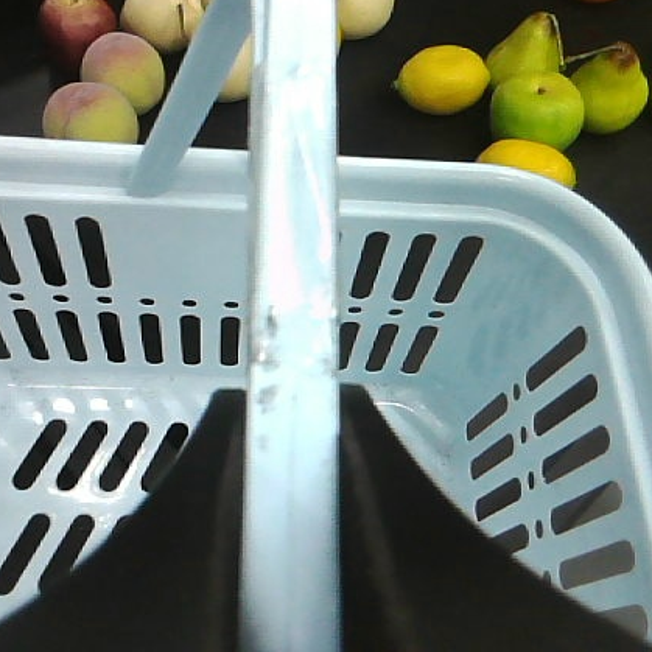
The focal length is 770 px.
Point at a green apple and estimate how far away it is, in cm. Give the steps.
Pixel: (536, 106)
Edges: (491, 99), (584, 115)
Apparent size = √((584 - 491)² + (115 - 99)²) = 94 px
True size ≈ 7.9 cm
Depth = focal length · true size / apparent size = 770 · 7.9 / 94 = 64.7 cm
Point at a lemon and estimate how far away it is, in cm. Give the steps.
Pixel: (442, 80)
Edges: (396, 80), (489, 80)
Apparent size = 489 - 396 = 93 px
True size ≈ 8.7 cm
Depth = focal length · true size / apparent size = 770 · 8.7 / 93 = 72.0 cm
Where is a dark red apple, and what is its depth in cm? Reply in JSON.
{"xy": [77, 14], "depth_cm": 73.8}
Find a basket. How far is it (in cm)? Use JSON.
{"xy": [45, 308], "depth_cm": 31.0}
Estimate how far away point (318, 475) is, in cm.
10.4
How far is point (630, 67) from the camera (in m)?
0.675
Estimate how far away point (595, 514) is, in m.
0.252
